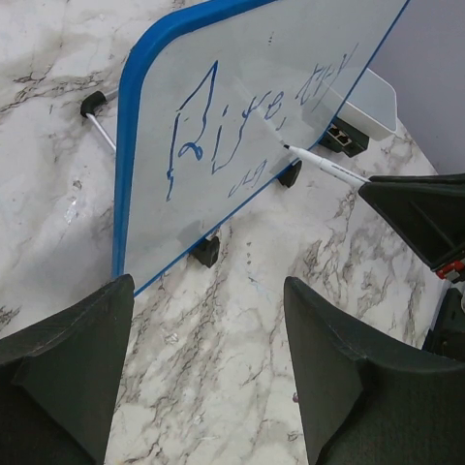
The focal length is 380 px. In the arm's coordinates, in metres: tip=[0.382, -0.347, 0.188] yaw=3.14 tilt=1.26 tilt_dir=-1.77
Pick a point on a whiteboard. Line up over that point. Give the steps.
Whiteboard: at (227, 79)
Going straight down, the gripper lands at: (102, 325)
Gap right in the image ≈ -0.002 m
Gap up in the image ≈ 0.084 m
Image right, in the arm's axes = (cos(yaw), sin(yaw)) = (cos(3.14), sin(3.14)) = (-1.000, 0.002)
Image up, in the arm's axes = (-sin(yaw), cos(yaw)) = (-0.002, -1.000)
Move = gap right · image right + gap up · image up = -0.002 · (-1.000, 0.002) + 0.084 · (-0.002, -1.000) = (0.002, -0.084) m
Goal = tip + move = (0.382, -0.347) + (0.002, -0.084) = (0.384, -0.431) m
Length of the move = √(0.002² + (-0.084)²) = 0.084 m
Lined up before the move (within 0.02 m)? 0.084 ≥ 0.02, so no
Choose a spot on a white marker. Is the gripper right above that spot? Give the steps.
White marker: at (341, 173)
Going straight down, the gripper lands at: (102, 325)
Gap right in the image ≈ 0.154 m
Gap up in the image ≈ 0.119 m
Image right, in the arm's axes = (cos(yaw), sin(yaw)) = (cos(3.14), sin(3.14)) = (-1.000, 0.002)
Image up, in the arm's axes = (-sin(yaw), cos(yaw)) = (-0.002, -1.000)
Move = gap right · image right + gap up · image up = 0.154 · (-1.000, 0.002) + 0.119 · (-0.002, -1.000) = (-0.154, -0.119) m
Goal = tip + move = (0.382, -0.347) + (-0.154, -0.119) = (0.228, -0.466) m
Length of the move = √((-0.154)² + (-0.119)²) = 0.195 m
Lined up (within 0.02 m)? 0.195 ≥ 0.02, so no
